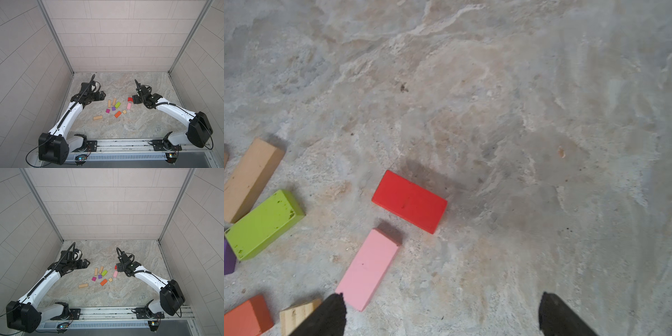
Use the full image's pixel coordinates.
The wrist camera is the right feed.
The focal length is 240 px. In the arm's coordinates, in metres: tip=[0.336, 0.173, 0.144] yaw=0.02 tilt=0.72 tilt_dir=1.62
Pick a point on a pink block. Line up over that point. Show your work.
Pink block: at (367, 269)
Going straight down, the gripper lands at: (443, 265)
Gap right in the picture ≈ -0.066 m
Gap up in the picture ≈ -0.001 m
Picture right, in the arm's axes = (cos(yaw), sin(yaw)) = (cos(0.02), sin(0.02)) = (1.000, 0.020)
Picture up, in the arm's axes = (-sin(yaw), cos(yaw)) = (-0.020, 1.000)
Move = gap right · picture right + gap up · picture up = -0.066 · (1.000, 0.020) + (-0.001) · (-0.020, 1.000) = (-0.066, -0.002) m
Goal = tip + move = (0.336, 0.173) + (-0.066, -0.002) = (0.270, 0.171) m
Length of the move = √((-0.066)² + (-0.002)²) = 0.066 m
Lined up to begin with (within 0.02 m)? 0.066 ≥ 0.02, so no
